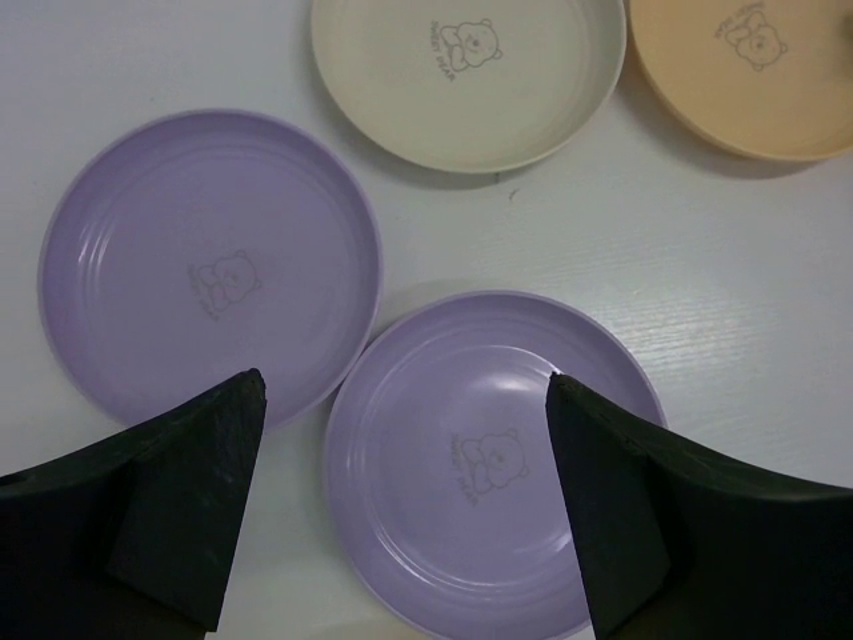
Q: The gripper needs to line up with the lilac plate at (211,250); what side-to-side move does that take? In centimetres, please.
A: 12.9 centimetres to the left
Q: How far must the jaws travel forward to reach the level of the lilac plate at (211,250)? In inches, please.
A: 6.3 inches
